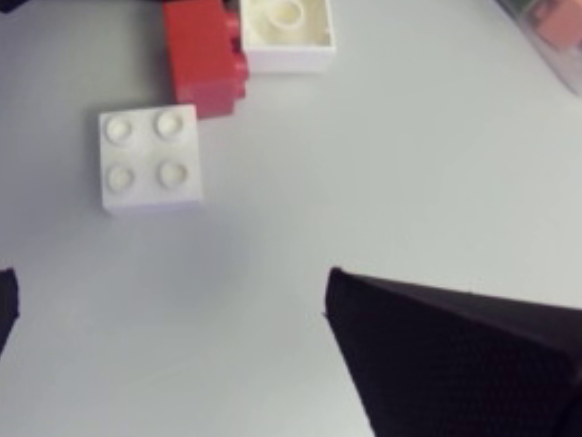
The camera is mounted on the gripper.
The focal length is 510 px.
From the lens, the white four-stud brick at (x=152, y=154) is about 152 mm away.
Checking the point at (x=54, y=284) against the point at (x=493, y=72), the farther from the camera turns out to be the point at (x=493, y=72).
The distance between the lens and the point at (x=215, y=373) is 165 mm.
